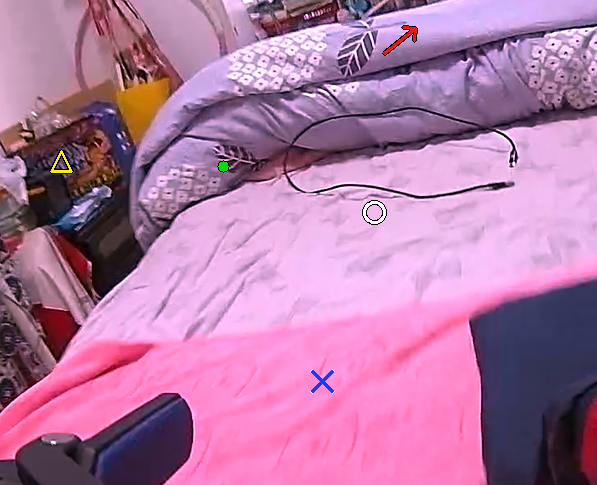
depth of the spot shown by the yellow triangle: 76.9 inches
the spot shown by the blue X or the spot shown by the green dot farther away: the spot shown by the green dot
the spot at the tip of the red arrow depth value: 37.5 inches
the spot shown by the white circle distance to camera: 32.2 inches
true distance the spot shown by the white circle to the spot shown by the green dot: 15.1 inches
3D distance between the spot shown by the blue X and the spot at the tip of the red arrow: 26.3 inches
